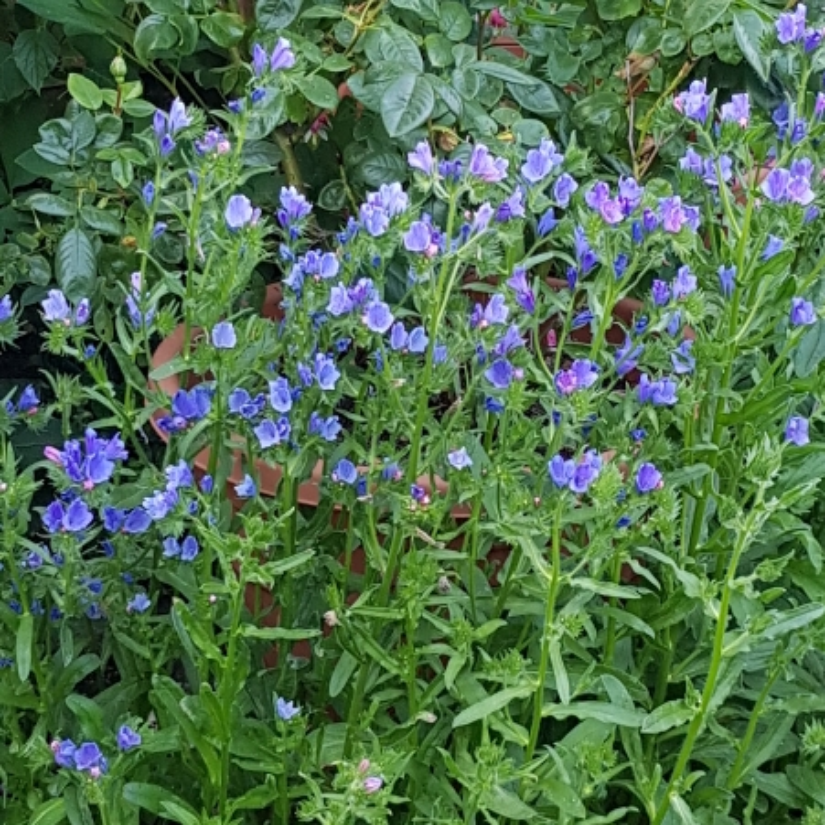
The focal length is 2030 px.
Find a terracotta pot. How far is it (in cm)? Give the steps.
Pixel: (203, 456)
Edge pixels: (182, 324), (308, 505)
Size in pixels = √((308 − 182)² + (505 − 324)²) = 221 px
Real size ≈ 19.2 cm
Distance from the camera = focal length × real size / size in pixels = 2030 × 19.2 / 221 = 176.4 cm
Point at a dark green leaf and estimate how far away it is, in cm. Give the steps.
Pixel: (75, 264)
Edge pixels: (74, 229), (75, 302)
Size in pixels = √((75 − 74)² + (302 − 229)²) = 73 px
Real size ≈ 6.4 cm
Distance from the camera = focal length × real size / size in pixels = 2030 × 6.4 / 73 = 178.0 cm
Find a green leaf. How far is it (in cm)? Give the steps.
Pixel: (597, 712)
Edge pixels: (542, 708), (644, 716)
Size in pixels = √((644 − 542)² + (716 − 708)²) = 102 px
Real size ≈ 7.1 cm
Distance from the camera = focal length × real size / size in pixels = 2030 × 7.1 / 102 = 141.3 cm
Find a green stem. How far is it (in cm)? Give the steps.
Pixel: (547, 632)
Edge pixels: (527, 761), (562, 500)
Size in pixels = √((562 − 527)² + (761 − 500)²) = 263 px
Real size ≈ 17.7 cm
Distance from the camera = focal length × real size / size in pixels = 2030 × 17.7 / 263 = 136.6 cm
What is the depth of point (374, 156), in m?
1.85
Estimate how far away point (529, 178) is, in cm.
148.5
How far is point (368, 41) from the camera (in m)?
1.81
